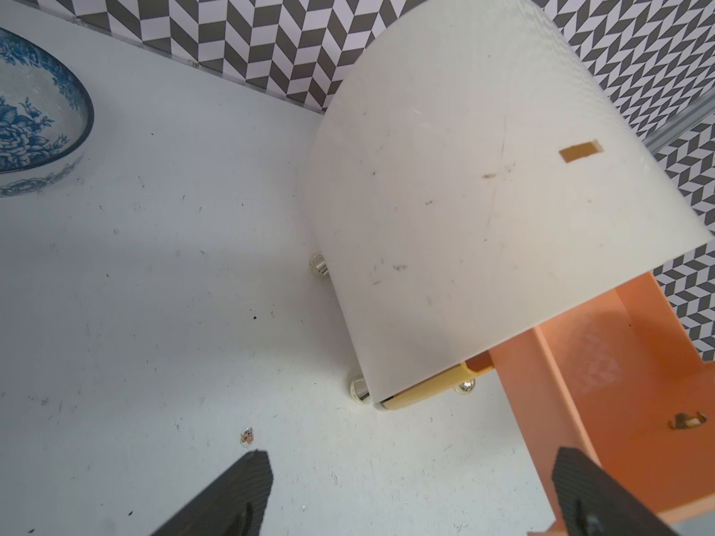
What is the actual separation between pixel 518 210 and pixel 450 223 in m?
0.030

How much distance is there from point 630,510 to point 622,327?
0.233m

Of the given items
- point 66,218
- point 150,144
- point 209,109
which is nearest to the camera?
point 66,218

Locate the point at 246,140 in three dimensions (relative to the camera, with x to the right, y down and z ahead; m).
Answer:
(-0.121, -0.133, 0.359)

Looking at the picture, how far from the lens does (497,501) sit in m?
0.296

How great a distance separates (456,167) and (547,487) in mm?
141

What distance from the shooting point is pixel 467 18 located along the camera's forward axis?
0.155 m

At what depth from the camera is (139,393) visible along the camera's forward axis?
0.222 metres

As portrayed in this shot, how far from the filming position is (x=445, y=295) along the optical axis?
0.464ft

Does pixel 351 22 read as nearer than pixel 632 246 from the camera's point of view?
No

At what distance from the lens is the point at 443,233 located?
0.143 m

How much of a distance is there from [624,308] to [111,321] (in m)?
0.402

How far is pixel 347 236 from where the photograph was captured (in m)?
0.196

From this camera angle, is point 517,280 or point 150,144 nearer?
point 517,280

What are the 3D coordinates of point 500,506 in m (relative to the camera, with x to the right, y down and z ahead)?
(0.153, 0.239, 0.295)

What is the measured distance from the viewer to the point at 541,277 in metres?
0.118

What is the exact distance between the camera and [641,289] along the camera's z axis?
0.220 meters
